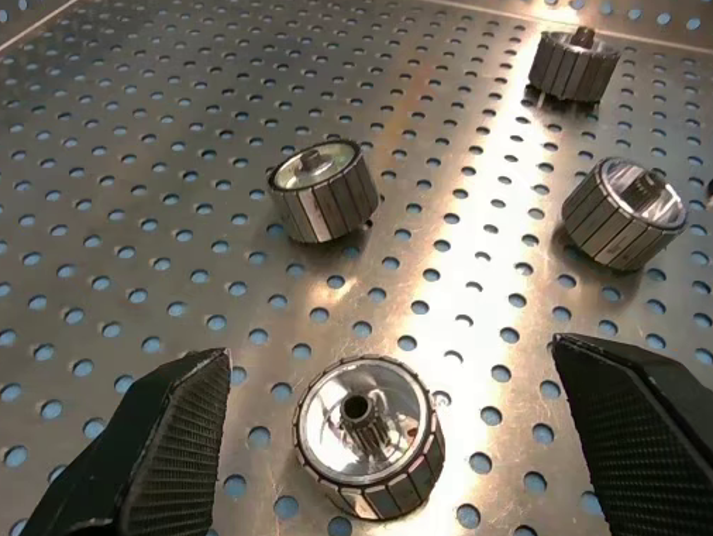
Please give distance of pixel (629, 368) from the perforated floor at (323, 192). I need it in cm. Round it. 12
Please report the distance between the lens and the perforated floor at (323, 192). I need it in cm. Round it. 18
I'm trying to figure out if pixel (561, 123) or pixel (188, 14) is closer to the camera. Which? pixel (561, 123)
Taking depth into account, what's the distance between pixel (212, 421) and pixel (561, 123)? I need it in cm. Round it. 22
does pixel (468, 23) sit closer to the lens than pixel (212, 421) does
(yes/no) no
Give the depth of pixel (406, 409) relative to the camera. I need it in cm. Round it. 14
